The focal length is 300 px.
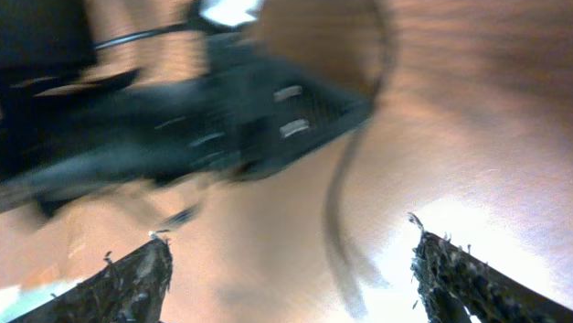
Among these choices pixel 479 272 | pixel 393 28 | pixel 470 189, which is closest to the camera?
pixel 479 272

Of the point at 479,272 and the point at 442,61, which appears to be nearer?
the point at 479,272

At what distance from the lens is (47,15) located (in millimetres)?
124

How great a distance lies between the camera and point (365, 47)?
0.682ft

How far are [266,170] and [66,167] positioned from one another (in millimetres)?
93

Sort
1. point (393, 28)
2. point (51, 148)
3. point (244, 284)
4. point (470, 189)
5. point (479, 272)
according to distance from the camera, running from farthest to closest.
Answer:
point (244, 284) > point (393, 28) > point (470, 189) > point (51, 148) > point (479, 272)

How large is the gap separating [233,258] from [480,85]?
0.25 metres

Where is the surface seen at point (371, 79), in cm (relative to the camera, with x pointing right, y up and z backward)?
(5.9, 5.7, -20.5)

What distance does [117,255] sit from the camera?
48.0 cm

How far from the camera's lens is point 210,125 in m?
0.15

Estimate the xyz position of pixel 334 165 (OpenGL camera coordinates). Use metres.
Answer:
(0.036, -0.003, -0.223)

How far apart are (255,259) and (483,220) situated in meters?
0.19

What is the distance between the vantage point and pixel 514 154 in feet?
0.51

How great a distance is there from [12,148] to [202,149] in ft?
0.26

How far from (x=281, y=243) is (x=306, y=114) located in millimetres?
131

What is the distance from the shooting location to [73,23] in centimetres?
13.2

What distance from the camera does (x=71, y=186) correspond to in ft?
0.45

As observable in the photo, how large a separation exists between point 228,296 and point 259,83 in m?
0.23

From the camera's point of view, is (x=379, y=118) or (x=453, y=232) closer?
(x=453, y=232)

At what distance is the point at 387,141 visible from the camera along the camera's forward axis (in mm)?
198

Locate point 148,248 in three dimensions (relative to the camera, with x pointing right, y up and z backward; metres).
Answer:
(-0.044, -0.027, -0.093)

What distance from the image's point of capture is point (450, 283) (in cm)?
8.2

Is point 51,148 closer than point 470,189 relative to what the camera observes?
Yes
